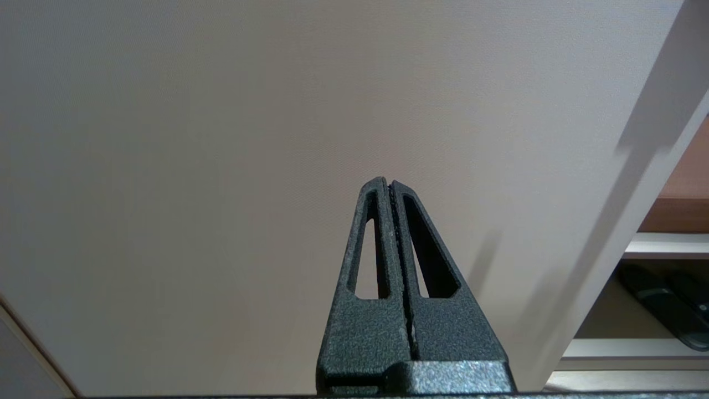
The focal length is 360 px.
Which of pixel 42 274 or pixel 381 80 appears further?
pixel 42 274

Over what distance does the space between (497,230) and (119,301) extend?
594mm

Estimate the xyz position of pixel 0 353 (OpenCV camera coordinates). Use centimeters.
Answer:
(-63.0, 26.5, 63.3)

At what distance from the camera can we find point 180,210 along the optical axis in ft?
1.554

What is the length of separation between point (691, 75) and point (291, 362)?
72.5 centimetres

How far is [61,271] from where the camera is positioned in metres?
0.528

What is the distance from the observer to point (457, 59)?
1.245ft

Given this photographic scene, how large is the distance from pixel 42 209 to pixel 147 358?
1.112 feet

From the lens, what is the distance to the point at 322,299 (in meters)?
0.582

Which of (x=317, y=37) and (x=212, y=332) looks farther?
(x=212, y=332)

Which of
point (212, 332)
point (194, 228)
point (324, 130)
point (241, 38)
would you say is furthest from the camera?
point (212, 332)

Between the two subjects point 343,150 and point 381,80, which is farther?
point 343,150

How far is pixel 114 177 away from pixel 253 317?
30.3 centimetres

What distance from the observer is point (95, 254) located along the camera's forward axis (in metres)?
0.512

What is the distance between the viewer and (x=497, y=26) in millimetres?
362

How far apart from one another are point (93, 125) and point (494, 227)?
0.522 meters

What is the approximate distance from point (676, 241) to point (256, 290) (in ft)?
2.675

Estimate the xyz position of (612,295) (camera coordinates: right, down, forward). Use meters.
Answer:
(0.757, 0.269, 1.049)

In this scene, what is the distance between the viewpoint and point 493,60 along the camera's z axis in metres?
0.382

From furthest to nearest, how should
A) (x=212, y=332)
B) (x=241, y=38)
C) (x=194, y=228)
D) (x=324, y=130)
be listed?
(x=212, y=332)
(x=194, y=228)
(x=324, y=130)
(x=241, y=38)

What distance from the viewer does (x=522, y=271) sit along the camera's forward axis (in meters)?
0.567

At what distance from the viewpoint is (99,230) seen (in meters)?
0.489

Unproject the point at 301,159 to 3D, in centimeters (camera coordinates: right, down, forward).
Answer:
(-6.6, -5.4, 43.9)
